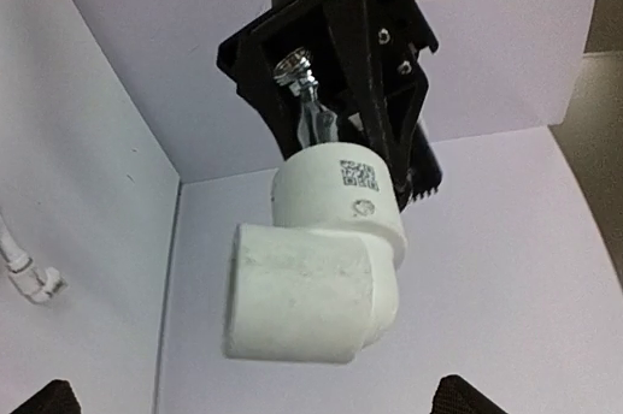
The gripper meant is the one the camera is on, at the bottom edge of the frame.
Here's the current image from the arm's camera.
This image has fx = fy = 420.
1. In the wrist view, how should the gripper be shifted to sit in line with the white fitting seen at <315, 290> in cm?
right 0.9 cm; up 3.5 cm
